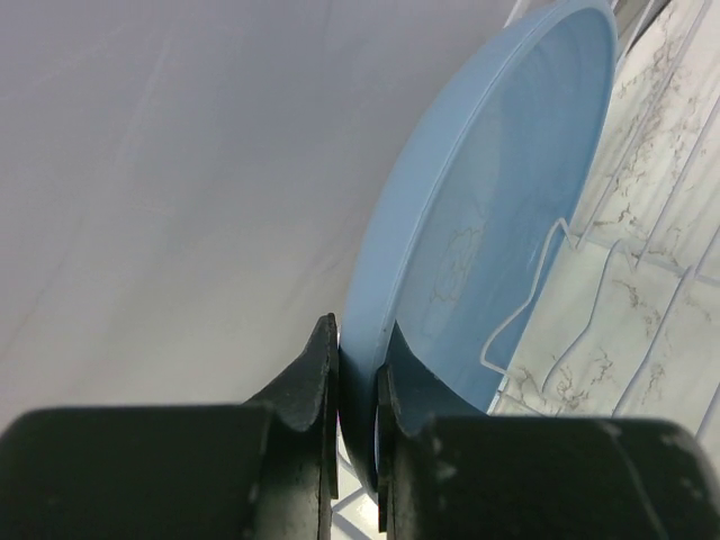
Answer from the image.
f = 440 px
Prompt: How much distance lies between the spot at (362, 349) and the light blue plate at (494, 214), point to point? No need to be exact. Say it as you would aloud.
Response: twelve centimetres

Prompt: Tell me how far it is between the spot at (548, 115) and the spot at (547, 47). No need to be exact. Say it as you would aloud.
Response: four centimetres

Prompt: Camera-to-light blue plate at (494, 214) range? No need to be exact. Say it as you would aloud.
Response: twenty centimetres

